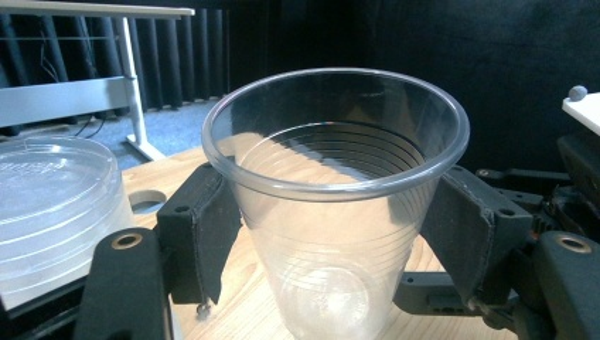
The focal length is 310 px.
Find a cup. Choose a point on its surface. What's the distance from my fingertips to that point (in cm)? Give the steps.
Where the fingertips would meet: pixel (326, 190), depth: about 11.4 cm
Cup: pixel (334, 143), depth: about 14.0 cm
Forward = object depth - fingertip depth = 14.0 - 11.4 = 2.6 cm
Right of the fingertips: about 0.6 cm
Down from the fingertips: about -1.9 cm
Distance = sqrt(forward^2 + right^2 + down^2) = sqrt(2.6^2 + 0.6^2 + (-1.9)^2) = 3.3 cm
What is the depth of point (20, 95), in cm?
125.6
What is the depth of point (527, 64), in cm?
87.3
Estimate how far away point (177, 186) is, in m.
0.405
